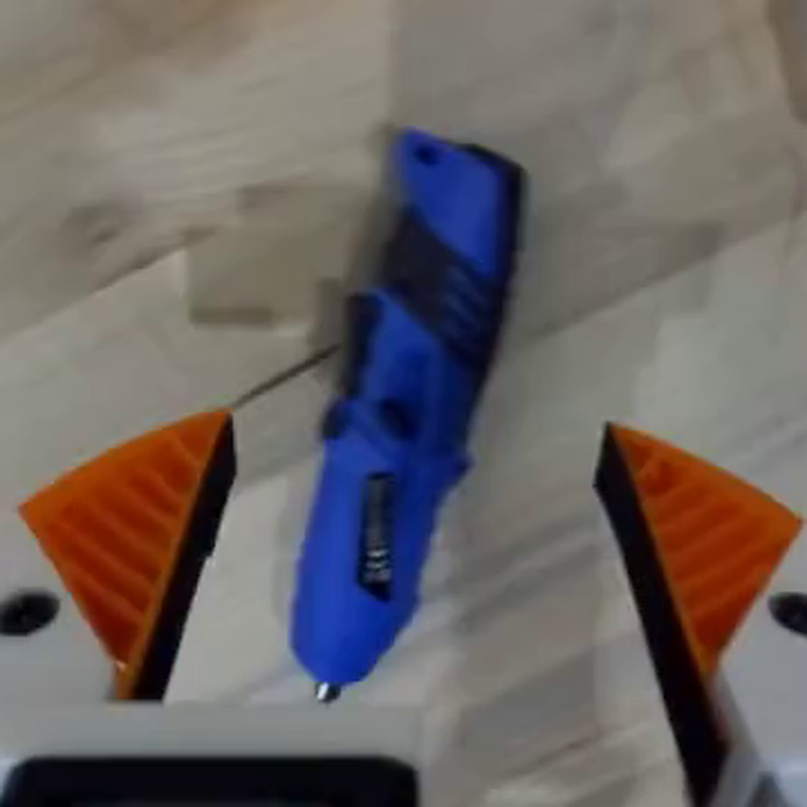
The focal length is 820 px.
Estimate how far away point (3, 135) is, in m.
0.264
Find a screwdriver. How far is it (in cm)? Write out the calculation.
Location: (400, 438)
Endpoints: (331, 405), (468, 440)
Span in pixels = √((468 − 331)² + (440 − 405)²) = 141 px
Physical span ≈ 4.9 cm
Distance from the camera = focal length × physical span / span in pixels = 820 × 4.9 / 141 = 28.5 cm
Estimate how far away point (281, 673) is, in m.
0.358
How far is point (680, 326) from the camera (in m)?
0.316
